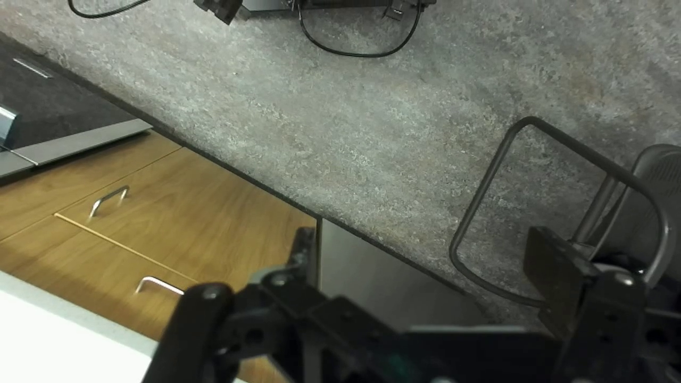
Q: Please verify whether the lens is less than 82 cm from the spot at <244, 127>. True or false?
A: False.
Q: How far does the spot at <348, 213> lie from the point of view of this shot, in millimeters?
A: The depth is 1301 mm.
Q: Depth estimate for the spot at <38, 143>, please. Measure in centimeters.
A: Looks like 69.4 cm.
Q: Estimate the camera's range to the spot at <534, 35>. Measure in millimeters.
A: The spot at <534, 35> sits about 1161 mm away.
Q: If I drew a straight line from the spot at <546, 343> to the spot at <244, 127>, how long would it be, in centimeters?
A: Roughly 120.3 cm in a straight line.
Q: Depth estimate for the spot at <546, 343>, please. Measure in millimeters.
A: Close to 91 mm.
